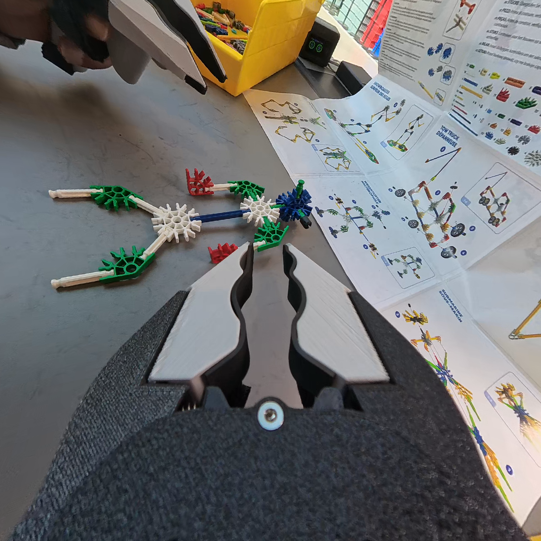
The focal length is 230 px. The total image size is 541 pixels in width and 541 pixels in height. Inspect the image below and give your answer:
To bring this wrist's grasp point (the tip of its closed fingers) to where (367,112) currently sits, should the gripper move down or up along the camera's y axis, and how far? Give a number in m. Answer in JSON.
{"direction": "up", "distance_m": 0.276}

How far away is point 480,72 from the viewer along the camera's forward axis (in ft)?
0.834

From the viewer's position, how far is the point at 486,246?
0.269 metres

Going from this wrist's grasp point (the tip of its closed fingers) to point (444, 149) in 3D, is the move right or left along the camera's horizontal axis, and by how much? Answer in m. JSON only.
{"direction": "right", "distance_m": 0.239}

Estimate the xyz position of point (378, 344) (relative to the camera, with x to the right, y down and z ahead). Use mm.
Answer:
(35, 24, 73)

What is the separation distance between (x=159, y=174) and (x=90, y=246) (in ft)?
0.308

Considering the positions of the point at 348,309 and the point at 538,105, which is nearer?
the point at 348,309

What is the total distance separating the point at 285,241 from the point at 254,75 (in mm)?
276

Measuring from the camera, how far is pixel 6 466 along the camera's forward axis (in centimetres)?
10.5

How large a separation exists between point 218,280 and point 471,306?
320mm

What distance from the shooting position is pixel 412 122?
0.352 metres

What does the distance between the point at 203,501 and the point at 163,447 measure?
1.3cm

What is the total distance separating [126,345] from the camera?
0.239 feet

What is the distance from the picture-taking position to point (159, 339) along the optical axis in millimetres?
74

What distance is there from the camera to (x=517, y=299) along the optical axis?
0.806ft

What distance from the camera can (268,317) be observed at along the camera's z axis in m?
0.186

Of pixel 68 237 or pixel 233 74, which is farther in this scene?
pixel 233 74

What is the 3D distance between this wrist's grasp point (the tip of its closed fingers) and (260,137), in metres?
0.222

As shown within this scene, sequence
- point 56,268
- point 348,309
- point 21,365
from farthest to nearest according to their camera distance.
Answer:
point 56,268 > point 21,365 > point 348,309

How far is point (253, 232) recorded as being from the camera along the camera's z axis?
222 millimetres

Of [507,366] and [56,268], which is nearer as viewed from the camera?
[56,268]

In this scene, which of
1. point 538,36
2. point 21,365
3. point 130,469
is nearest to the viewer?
point 130,469

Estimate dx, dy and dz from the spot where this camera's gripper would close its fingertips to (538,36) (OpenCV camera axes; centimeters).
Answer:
(24.8, -20.3, 5.8)

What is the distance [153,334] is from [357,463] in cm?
6.6

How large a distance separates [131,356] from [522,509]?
0.316 m

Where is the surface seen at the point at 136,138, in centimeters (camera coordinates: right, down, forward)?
(-13.4, -13.2, 22.7)

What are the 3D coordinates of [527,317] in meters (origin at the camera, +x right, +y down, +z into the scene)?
(0.271, 0.050, 0.239)
